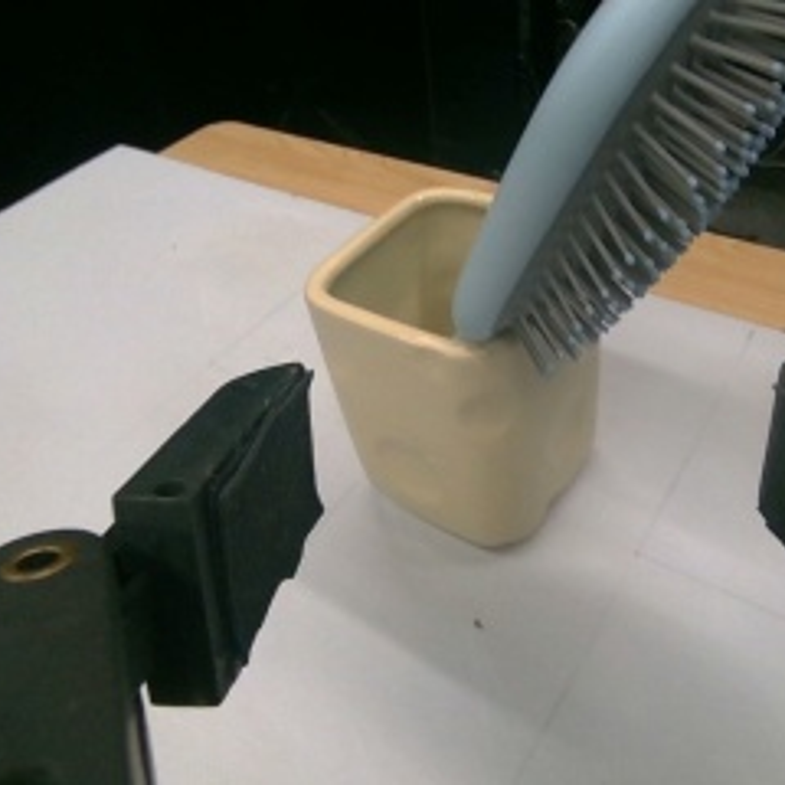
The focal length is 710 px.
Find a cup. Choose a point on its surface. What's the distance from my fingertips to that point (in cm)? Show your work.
Where the fingertips would meet: at (538, 447), depth ≈ 11.2 cm
Cup: at (472, 407), depth ≈ 21.5 cm
Ahead = object depth - fingertip depth = 21.5 - 11.2 = 10.3 cm
Right of the fingertips ≈ -1.2 cm
Down from the fingertips ≈ -0.5 cm
Distance = sqrt(ahead^2 + right^2 + down^2) = sqrt(10.3^2 + (-1.2)^2 + (-0.5)^2) = 10.4 cm
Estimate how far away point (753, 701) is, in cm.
23.0
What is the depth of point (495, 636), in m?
0.254
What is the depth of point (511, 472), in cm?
24.1
